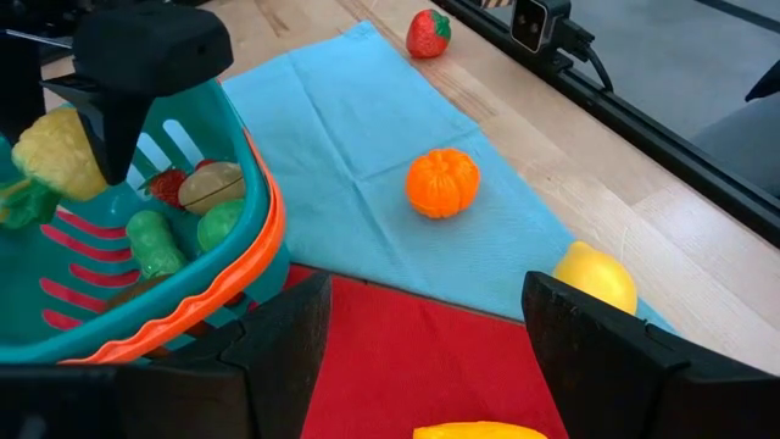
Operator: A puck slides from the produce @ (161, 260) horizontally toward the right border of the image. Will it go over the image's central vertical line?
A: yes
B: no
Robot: A
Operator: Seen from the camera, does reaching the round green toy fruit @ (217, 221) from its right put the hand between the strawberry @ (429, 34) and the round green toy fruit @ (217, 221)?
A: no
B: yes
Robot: B
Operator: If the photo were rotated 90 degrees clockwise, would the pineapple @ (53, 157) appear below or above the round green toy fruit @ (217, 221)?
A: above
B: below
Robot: A
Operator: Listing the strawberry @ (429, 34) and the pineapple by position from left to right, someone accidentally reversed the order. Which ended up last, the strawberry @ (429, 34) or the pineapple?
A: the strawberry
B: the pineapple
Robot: B
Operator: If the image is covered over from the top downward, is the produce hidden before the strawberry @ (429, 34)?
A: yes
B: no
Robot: B
